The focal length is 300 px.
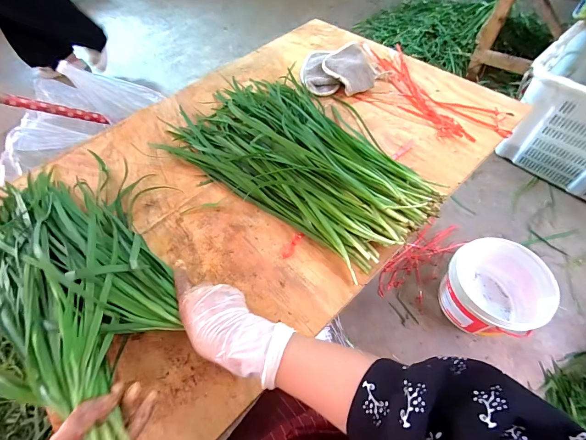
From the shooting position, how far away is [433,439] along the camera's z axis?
0.210 meters

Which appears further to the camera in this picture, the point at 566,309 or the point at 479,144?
the point at 566,309

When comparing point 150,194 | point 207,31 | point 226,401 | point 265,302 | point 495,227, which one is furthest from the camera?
point 207,31

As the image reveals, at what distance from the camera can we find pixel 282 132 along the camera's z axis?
20.22 inches

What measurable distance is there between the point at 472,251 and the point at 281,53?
2.658 ft

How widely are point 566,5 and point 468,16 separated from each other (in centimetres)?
71.7

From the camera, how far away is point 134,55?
6.305ft

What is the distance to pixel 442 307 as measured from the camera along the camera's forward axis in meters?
0.908

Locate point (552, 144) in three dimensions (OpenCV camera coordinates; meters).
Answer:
(0.902, -0.261, 1.048)

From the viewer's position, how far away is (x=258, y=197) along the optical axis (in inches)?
19.46

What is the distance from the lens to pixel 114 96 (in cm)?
68.7

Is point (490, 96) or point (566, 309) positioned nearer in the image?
point (490, 96)

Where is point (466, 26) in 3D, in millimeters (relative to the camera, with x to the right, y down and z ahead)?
(879, -978, 1527)

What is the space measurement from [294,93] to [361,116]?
146mm

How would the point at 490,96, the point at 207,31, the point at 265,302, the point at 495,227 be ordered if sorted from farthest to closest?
the point at 207,31, the point at 495,227, the point at 490,96, the point at 265,302

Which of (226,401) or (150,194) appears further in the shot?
(150,194)

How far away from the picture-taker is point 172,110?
671 mm

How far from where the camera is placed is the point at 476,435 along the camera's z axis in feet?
0.626

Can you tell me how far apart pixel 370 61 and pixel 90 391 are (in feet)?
2.633

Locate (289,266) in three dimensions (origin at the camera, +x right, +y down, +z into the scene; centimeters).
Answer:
(-0.5, 6.9, 44.4)

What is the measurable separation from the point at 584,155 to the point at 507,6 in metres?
0.740

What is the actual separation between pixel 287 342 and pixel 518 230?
1.112 meters

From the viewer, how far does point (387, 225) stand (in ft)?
1.332
